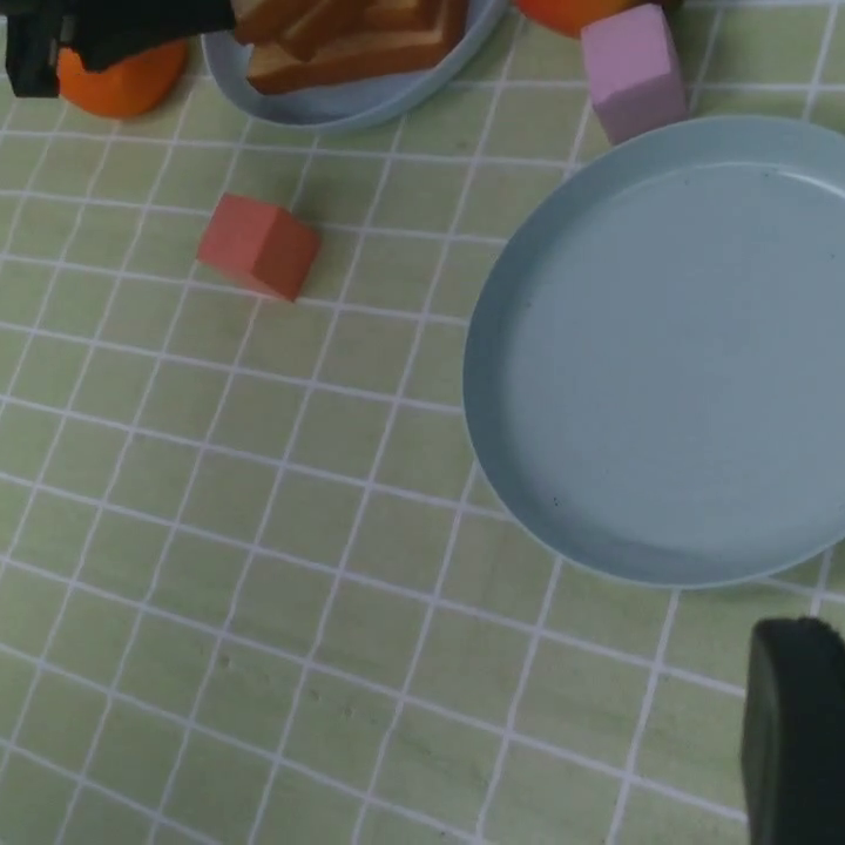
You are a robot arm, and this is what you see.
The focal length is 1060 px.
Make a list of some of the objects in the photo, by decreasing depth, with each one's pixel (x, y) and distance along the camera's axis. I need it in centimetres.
1. light blue plate: [364, 103], 52.8 cm
2. toast slice: [359, 54], 51.5 cm
3. red block: [257, 244], 48.5 cm
4. pink block: [631, 63], 42.6 cm

